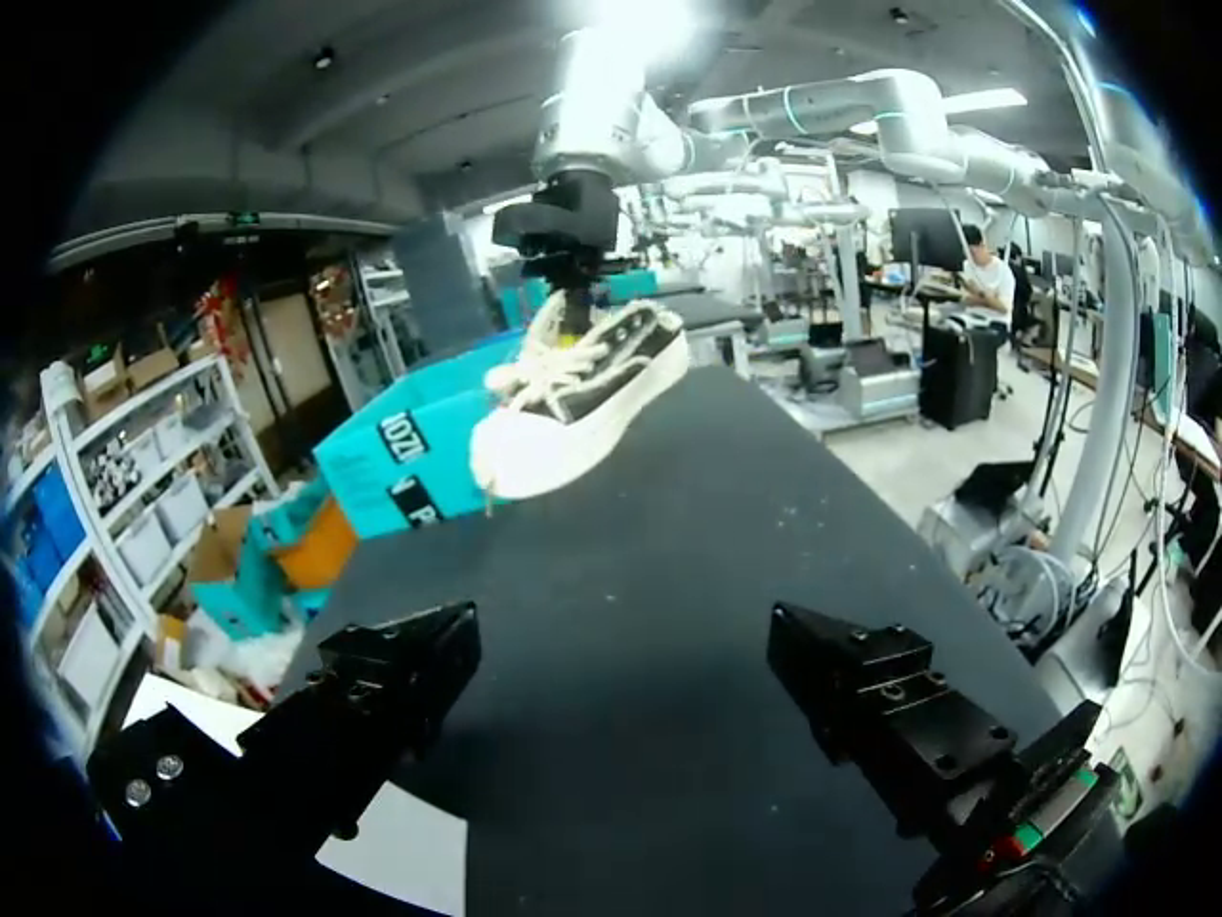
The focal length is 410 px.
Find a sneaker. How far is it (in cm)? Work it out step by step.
Position in the image: (575, 396)
Endpoints: (475, 478), (666, 310)
Span in pixels = sqrt((666 - 475)^2 + (478 - 310)^2) = 254 px
Real span: about 19.2 cm
Distance = focal length * real span / span in pixels = 410 * 19.2 / 254 = 31.0 cm
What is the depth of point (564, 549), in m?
0.416
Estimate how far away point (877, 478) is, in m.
1.522
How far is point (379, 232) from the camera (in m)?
3.228
